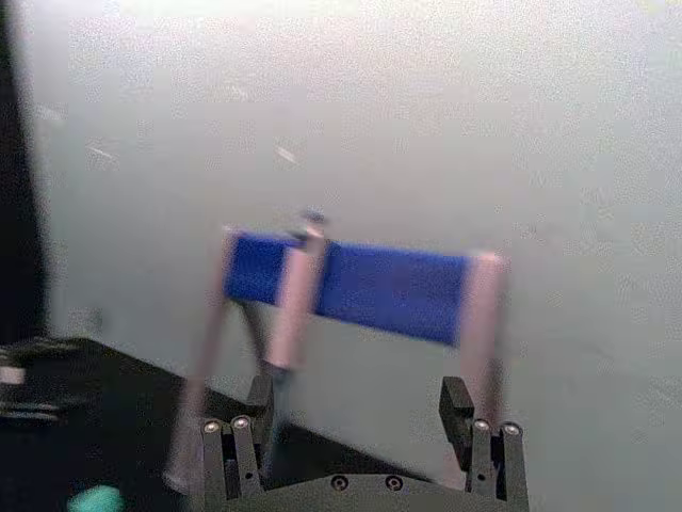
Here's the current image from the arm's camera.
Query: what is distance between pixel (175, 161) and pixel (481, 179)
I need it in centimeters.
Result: 47.2 cm
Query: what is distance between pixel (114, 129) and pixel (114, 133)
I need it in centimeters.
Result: 0.7 cm
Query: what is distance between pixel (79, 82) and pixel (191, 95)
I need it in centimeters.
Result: 32.3 cm
